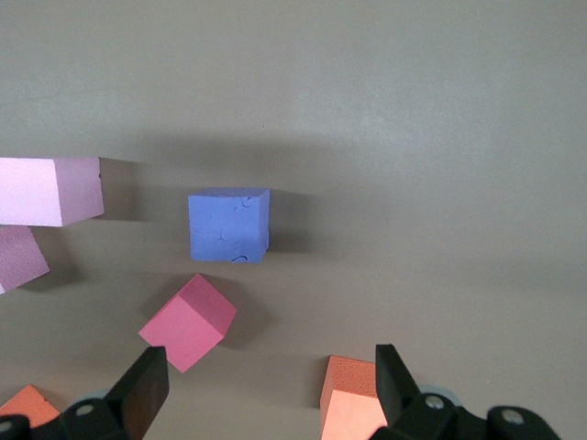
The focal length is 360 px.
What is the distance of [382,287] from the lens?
0.374 meters

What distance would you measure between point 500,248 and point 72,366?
49.7 cm

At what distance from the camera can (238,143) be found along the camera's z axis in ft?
1.146

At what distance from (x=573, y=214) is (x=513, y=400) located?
0.216m

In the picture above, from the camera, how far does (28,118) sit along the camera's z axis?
35.5cm

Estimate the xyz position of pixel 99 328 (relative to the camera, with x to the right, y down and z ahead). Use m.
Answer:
(-0.225, 0.123, 0.403)

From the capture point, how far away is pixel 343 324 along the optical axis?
38.6cm

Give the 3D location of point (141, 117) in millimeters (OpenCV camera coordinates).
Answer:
(-152, -103, 349)

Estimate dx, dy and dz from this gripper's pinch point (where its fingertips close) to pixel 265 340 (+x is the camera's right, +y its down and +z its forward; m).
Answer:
(-0.023, 0.073, 0.231)

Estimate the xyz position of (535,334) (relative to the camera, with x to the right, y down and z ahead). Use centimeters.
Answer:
(25.7, 12.1, 37.6)

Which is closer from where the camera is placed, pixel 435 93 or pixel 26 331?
pixel 435 93

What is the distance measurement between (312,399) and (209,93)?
0.351m

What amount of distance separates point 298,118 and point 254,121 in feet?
0.140

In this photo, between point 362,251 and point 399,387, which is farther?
point 362,251

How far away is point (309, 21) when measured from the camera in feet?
1.055

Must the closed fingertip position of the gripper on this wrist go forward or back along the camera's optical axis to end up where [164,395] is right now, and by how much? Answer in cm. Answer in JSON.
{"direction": "back", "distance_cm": 1.9}

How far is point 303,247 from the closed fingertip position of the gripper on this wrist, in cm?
20.9

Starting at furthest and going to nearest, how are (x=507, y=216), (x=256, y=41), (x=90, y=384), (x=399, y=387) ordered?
(x=90, y=384), (x=507, y=216), (x=256, y=41), (x=399, y=387)

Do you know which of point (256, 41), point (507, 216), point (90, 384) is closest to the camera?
point (256, 41)

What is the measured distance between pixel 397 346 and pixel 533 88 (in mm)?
289

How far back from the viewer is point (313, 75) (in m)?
0.332

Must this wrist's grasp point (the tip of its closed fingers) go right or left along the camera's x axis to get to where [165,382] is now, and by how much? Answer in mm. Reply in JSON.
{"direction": "left", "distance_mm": 43}

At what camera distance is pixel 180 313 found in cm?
32.9

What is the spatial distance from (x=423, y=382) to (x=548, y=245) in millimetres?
197

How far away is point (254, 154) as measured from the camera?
0.351 m

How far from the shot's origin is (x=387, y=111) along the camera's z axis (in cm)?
33.5

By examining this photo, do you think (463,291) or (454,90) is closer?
(454,90)
